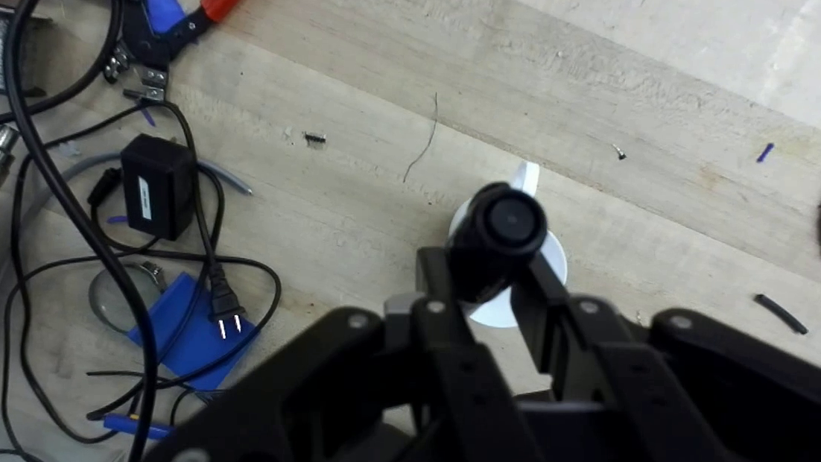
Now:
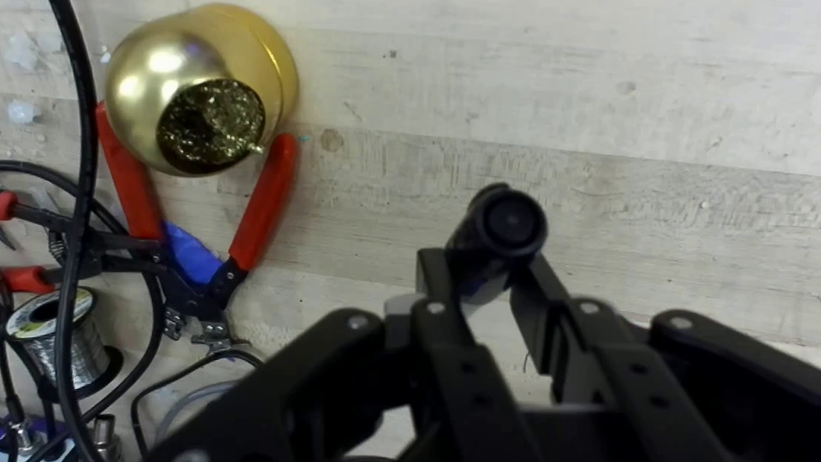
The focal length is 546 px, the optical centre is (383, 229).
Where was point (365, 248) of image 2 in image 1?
[313, 34]
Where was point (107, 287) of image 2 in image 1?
[62, 19]
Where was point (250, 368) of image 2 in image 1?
[167, 137]
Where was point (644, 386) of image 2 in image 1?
on the gripper
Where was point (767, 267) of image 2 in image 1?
[589, 116]
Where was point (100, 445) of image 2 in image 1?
out of view
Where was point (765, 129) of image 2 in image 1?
[604, 4]
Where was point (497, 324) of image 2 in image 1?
[395, 130]
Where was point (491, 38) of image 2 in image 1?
out of view
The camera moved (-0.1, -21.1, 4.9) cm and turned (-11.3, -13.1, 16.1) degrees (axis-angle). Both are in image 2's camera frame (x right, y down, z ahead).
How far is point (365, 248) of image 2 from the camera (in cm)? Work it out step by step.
In image 1: (313, 34)
Lens distortion: small
Corrected for the turn = (313, 34) rotated by (11.3, 13.1, -16.1) degrees = (365, -81)
Shift in y = -81 - 248 = -329 px
Pixels from centre = -81 - 229 = -310 px
Depth = (focal length * move down - pixels from centre * move ahead) / shift = (546 * (-21.1) - (-310) * 4.9) / (-329) = (-11520.6 - (-1519)) / (-329) = -10001.6 / (-329) = 30.4 cm
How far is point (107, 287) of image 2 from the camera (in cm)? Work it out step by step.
In image 1: (62, 19)
Lens distortion: small
Corrected for the turn = (62, 19) rotated by (11.3, 13.1, -16.1) degrees = (137, -1)
Shift in y = -1 - 287 = -288 px
Pixels from centre = -1 - 229 = -230 px
Depth = (focal length * move down - pixels from centre * move ahead) / shift = (546 * (-21.1) - (-230) * 4.9) / (-288) = (-11520.6 - (-1127)) / (-288) = -10393.6 / (-288) = 36.1 cm
